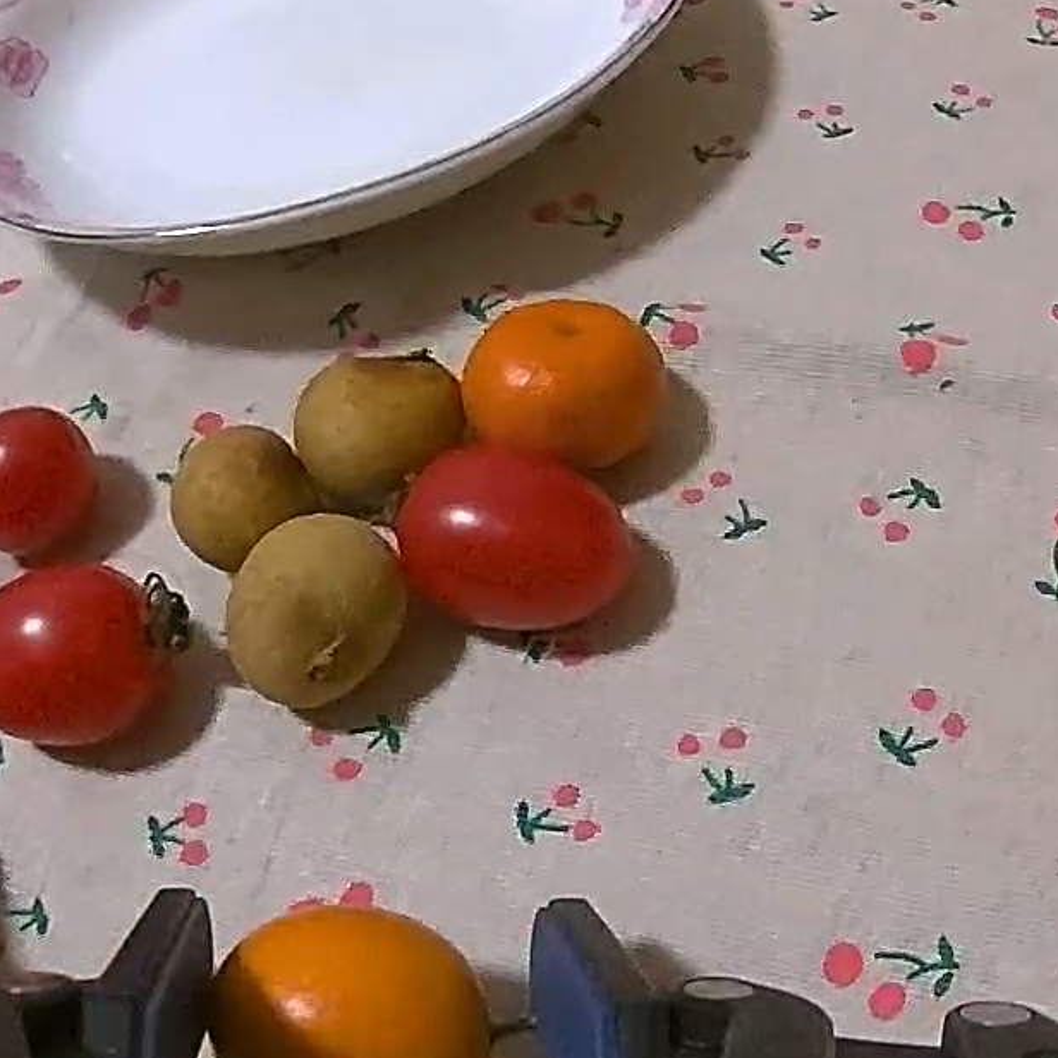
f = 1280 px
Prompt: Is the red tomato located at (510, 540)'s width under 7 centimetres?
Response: yes

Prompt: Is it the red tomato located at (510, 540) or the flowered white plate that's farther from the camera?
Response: the flowered white plate

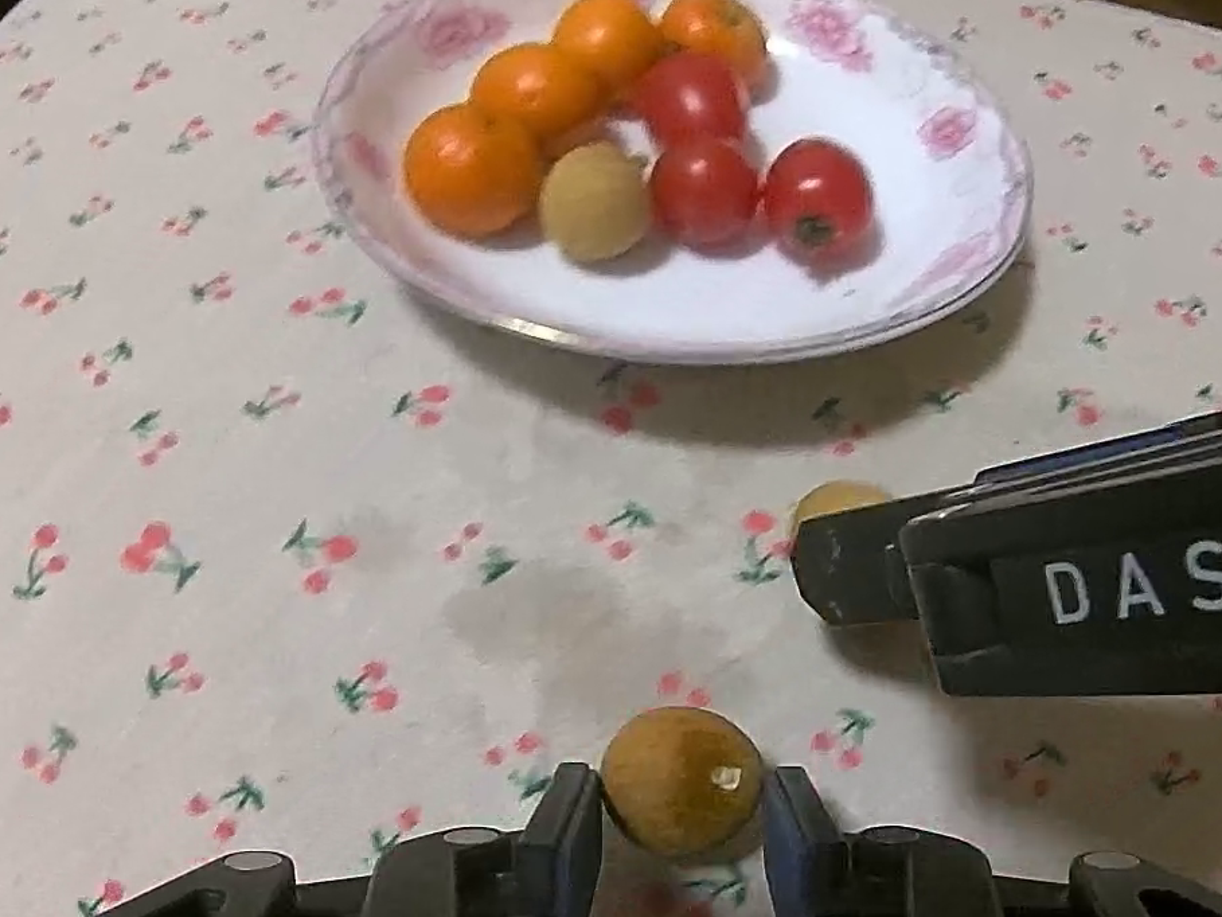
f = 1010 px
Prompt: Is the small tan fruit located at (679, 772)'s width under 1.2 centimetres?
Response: no

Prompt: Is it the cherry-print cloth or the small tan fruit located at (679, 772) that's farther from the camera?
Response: the cherry-print cloth

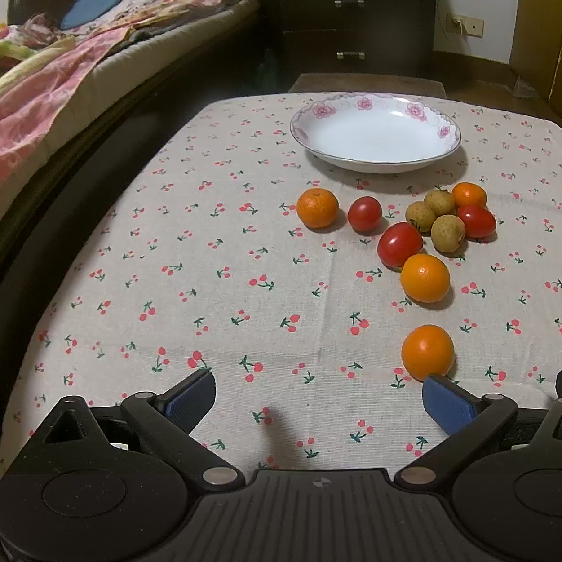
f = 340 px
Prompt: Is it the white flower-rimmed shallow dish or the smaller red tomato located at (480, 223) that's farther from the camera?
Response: the white flower-rimmed shallow dish

